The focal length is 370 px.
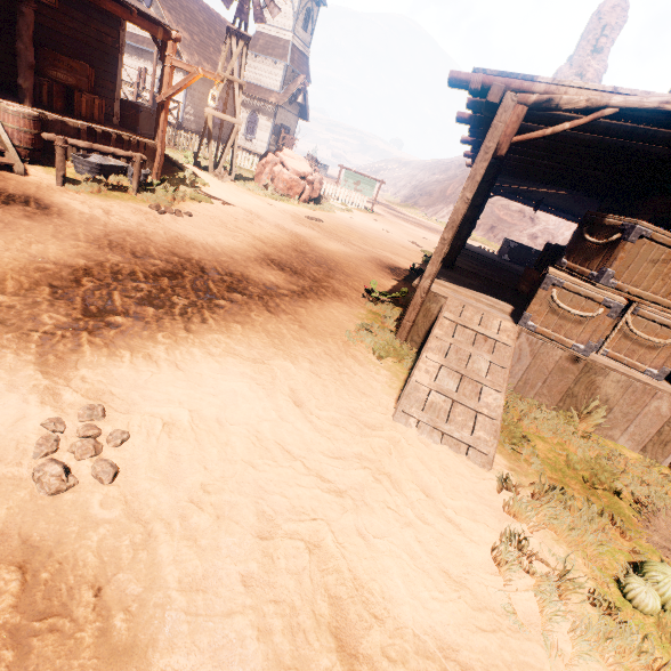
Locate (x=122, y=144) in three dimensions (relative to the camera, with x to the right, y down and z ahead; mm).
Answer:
(-5734, -5153, 9881)

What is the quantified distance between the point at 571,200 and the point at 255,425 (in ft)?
52.7

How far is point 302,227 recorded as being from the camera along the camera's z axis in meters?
12.1

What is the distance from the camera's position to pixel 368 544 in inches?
96.1

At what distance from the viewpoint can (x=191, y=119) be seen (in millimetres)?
28401

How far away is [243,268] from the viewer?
258 inches

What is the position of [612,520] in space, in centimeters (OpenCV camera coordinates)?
(266, 178, 349)

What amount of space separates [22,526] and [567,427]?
5.53 m

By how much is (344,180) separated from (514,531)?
1011 inches

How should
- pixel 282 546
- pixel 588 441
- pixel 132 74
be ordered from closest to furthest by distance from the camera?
1. pixel 282 546
2. pixel 588 441
3. pixel 132 74

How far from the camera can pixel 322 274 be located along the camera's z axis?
7.93 m

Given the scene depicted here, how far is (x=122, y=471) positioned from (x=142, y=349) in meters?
1.47

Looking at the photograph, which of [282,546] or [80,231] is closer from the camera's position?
[282,546]

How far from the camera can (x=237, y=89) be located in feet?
48.0

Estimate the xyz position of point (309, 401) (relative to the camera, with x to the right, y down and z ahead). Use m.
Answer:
(-0.26, 0.66, 3.65)

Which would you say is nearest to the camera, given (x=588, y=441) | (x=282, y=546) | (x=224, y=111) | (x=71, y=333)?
(x=282, y=546)

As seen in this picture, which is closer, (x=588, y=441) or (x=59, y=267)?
(x=59, y=267)

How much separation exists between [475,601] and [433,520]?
58cm

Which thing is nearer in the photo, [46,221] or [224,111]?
[46,221]

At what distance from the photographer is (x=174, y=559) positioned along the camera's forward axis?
6.47 feet

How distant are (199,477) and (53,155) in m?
10.1

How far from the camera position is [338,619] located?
1.99 m

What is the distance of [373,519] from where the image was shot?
2633mm
